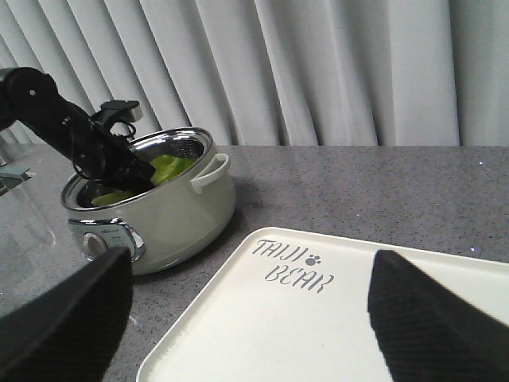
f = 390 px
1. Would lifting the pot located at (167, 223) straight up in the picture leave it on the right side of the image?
no
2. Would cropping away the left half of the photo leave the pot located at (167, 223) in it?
no
